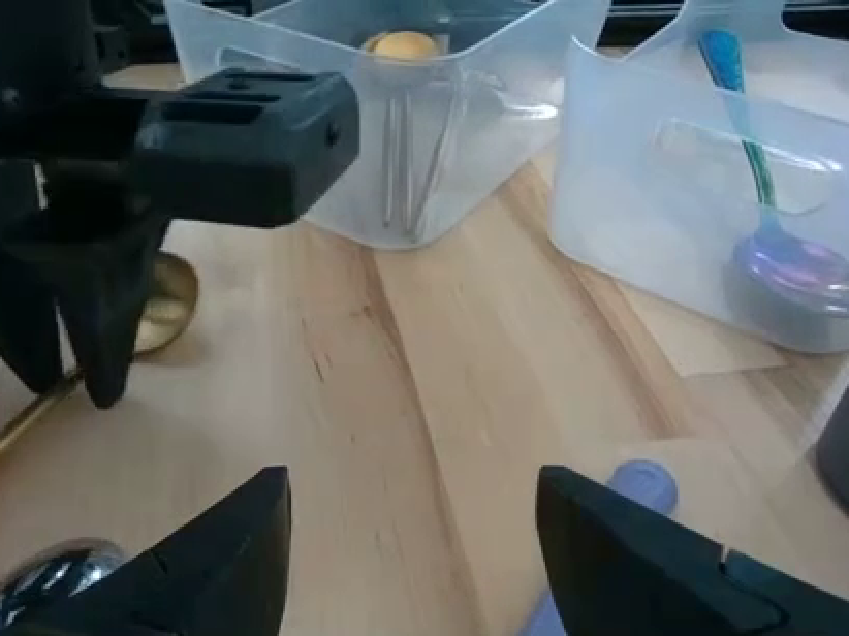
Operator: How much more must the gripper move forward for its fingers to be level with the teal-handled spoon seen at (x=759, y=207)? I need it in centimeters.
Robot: about 12.9 cm
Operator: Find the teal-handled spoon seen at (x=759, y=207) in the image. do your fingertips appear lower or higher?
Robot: lower
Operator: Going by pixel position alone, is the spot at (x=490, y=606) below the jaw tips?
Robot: yes
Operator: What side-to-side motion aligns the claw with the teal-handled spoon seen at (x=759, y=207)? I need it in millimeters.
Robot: right 121 mm
